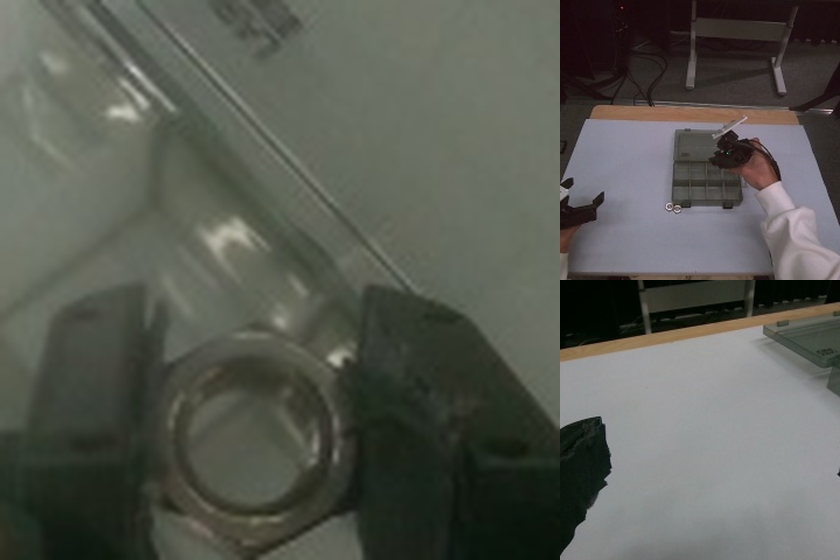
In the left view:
Estimate how far from the lens point column 427, row 74 is. I need it in mm. A rough figure will do. Reply in plain English.
Point column 427, row 74 sits about 253 mm away.
In terms of distance to the camera, which is greater: point column 118, row 234 or point column 137, row 330? Reply in plain English.
Point column 118, row 234 is the more distant one.
What's farther from the viewpoint: point column 465, row 60 or point column 137, row 181? Reply in plain English.
That would be point column 465, row 60.
